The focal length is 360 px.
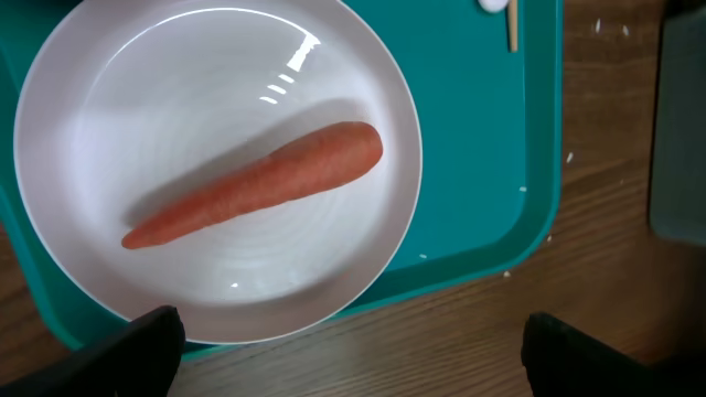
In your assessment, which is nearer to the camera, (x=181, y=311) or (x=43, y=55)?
(x=43, y=55)

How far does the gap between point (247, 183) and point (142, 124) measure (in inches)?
2.36

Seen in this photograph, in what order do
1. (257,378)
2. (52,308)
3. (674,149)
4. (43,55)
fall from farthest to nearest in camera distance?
(674,149), (257,378), (52,308), (43,55)

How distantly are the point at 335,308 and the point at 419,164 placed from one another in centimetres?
9.3

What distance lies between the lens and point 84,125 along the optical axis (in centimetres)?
16.7

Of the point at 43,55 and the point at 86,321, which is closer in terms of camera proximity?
the point at 43,55

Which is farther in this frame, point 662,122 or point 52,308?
point 662,122

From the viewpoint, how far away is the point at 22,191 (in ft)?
0.50

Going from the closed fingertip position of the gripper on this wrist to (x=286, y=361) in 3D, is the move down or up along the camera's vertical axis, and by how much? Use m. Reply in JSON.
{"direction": "down", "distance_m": 0.070}

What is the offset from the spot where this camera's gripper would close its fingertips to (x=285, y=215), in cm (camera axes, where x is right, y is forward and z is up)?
(-3.8, 10.8, 2.5)

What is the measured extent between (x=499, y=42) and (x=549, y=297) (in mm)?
194

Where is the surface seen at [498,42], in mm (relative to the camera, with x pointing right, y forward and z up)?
(88, 219, 97)

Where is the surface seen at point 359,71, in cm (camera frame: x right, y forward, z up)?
(0.2, 19.2, 6.9)

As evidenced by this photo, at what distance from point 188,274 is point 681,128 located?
34.8cm

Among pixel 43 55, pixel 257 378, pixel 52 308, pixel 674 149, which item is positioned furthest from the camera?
pixel 674 149

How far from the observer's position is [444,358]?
26.3 centimetres

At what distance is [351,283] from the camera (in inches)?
8.15

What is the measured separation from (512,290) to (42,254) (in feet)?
0.94

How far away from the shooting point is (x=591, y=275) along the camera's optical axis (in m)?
0.29

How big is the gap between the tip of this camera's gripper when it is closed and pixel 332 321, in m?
0.14

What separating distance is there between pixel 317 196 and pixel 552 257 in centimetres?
19.0

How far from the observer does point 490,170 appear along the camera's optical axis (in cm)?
23.7

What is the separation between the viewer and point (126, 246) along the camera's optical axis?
17.3 cm

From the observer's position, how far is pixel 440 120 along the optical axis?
22.0 cm

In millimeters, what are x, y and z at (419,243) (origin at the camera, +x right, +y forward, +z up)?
(42, 234, -28)

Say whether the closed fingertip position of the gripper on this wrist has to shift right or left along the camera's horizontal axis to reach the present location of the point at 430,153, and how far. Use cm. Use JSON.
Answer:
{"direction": "right", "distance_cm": 4.8}

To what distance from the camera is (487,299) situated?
0.26 meters
